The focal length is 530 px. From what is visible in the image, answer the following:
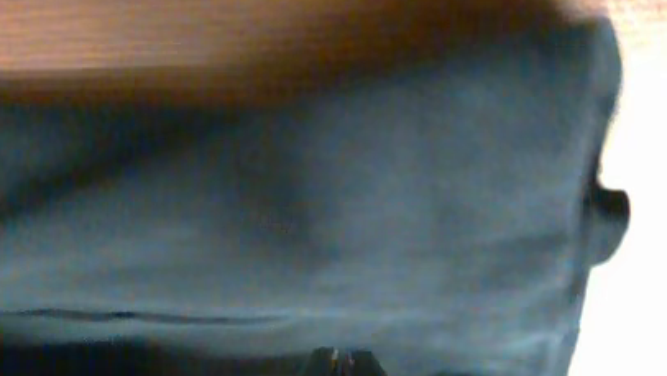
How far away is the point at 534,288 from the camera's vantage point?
4.96 inches

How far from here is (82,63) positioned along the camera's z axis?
0.118 metres

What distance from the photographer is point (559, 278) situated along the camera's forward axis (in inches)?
4.89

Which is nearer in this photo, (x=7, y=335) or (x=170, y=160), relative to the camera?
(x=170, y=160)

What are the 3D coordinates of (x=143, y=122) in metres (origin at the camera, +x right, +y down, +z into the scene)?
(-0.043, -0.015, 0.122)

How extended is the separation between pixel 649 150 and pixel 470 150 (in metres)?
0.037

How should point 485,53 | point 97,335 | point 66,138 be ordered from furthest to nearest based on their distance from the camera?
point 97,335 > point 66,138 > point 485,53

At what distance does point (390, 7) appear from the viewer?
0.339 ft

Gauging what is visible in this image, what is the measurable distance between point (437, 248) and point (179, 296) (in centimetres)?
6.7

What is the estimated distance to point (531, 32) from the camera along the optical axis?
0.332ft

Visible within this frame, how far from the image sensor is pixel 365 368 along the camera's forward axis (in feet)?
0.273

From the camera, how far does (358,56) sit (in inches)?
4.28

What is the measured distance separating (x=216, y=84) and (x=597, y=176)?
8.5 centimetres

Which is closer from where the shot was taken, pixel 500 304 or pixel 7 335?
pixel 500 304

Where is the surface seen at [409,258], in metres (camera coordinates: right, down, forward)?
(0.018, 0.017, 0.125)

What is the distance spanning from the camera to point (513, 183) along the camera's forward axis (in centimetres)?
11.3

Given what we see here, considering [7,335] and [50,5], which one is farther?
[7,335]

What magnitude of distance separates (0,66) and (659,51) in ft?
0.460

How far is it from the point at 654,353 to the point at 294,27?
0.394ft

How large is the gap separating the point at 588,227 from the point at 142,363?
127 mm

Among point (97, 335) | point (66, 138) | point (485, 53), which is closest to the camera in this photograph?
point (485, 53)

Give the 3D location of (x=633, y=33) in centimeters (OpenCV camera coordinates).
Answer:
(5.7, -2.9, 9.9)

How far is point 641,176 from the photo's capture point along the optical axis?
4.44 inches
